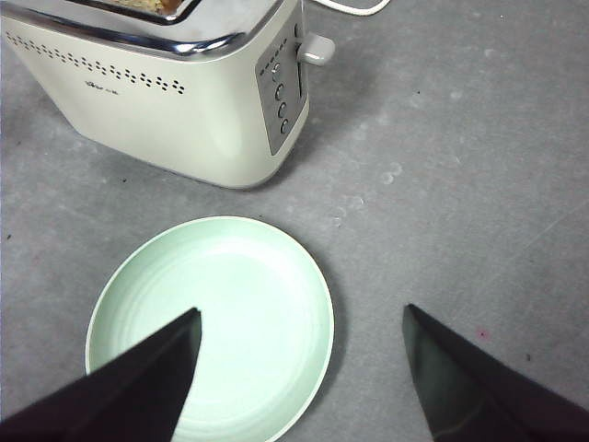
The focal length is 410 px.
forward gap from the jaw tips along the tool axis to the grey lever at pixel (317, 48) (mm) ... 272
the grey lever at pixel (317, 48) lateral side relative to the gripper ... right
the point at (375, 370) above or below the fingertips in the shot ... below
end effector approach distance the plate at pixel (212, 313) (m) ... 0.208
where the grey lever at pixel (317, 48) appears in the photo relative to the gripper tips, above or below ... above
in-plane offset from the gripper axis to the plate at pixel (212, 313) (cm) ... left 8.0, down 13.8
